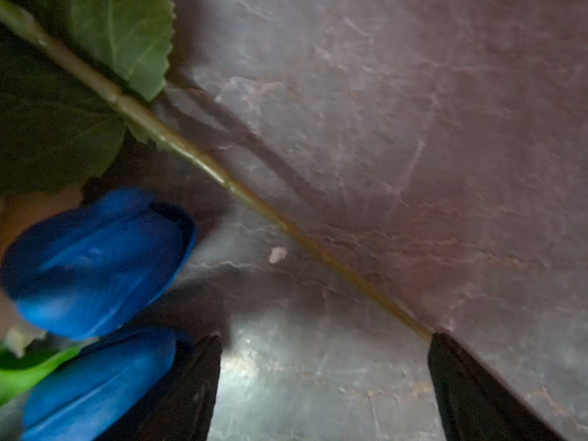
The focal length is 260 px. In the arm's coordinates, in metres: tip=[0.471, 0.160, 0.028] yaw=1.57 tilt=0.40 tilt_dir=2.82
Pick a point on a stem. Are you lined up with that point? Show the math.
Stem: pixel (156, 127)
Where the gripper would land: (319, 332)
Error right in the image ≈ -0.051 m
Error up in the image ≈ 0.072 m
Image right, in the arm's axes = (cos(yaw), sin(yaw)) = (cos(1.57), sin(1.57)) = (0.001, 1.000)
Image up, in the arm's axes = (-sin(yaw), cos(yaw)) = (-1.000, 0.001)
Move = error right × image right + error up × image up = -0.051 × (0.001, 1.000) + 0.072 × (-1.000, 0.001) = (-0.072, -0.051) m
New position = tip + move = (0.471, 0.160) + (-0.072, -0.051) = (0.399, 0.109) m
Length of the move = √((-0.072)² + (-0.051)²) = 0.088 m
Lined up (within 0.02 m)? 0.088 ≥ 0.02, so no
